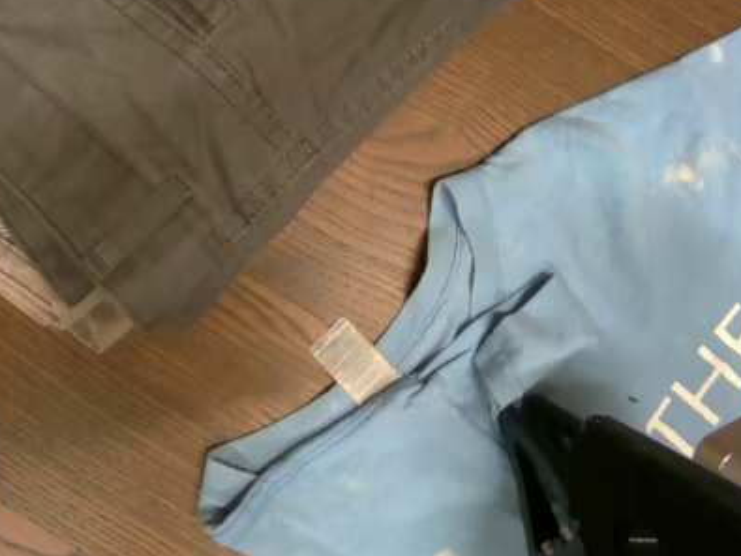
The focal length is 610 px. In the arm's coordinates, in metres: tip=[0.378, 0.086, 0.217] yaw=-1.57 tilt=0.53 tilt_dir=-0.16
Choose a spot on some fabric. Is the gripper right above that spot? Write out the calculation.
Fabric: at (147, 42)
Spot straight below the gripper: (241, 316)
Offset right in the picture ≈ -0.043 m
Offset up in the picture ≈ 0.117 m
Picture right, in the arm's axes = (cos(yaw), sin(yaw)) = (cos(-1.57), sin(-1.57)) = (0.001, -1.000)
Picture up, in the arm's axes = (-sin(yaw), cos(yaw)) = (1.000, 0.001)
Move = offset right × picture right + offset up × picture up = -0.043 × (0.001, -1.000) + 0.117 × (1.000, 0.001) = (0.117, 0.043) m
Goal = tip + move = (0.378, 0.086) + (0.117, 0.043) = (0.495, 0.129) m
Distance to move = √(0.117² + 0.043²) = 0.125 m
Lined up (within 0.02 m)? 0.125 ≥ 0.02, so no
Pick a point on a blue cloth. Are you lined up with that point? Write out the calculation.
Blue cloth: at (685, 198)
Spot straight below the gripper: (241, 316)
Offset right in the picture ≈ 0.247 m
Offset up in the picture ≈ 0.068 m
Picture right, in the arm's axes = (cos(yaw), sin(yaw)) = (cos(-1.57), sin(-1.57)) = (0.001, -1.000)
Picture up, in the arm's axes = (-sin(yaw), cos(yaw)) = (1.000, 0.001)
Move = offset right × picture right + offset up × picture up = 0.247 × (0.001, -1.000) + 0.068 × (1.000, 0.001) = (0.068, -0.247) m
Goal = tip + move = (0.378, 0.086) + (0.068, -0.247) = (0.446, -0.161) m
Distance to move = √(0.068² + (-0.247)²) = 0.256 m
Lined up (within 0.02 m)? 0.256 ≥ 0.02, so no
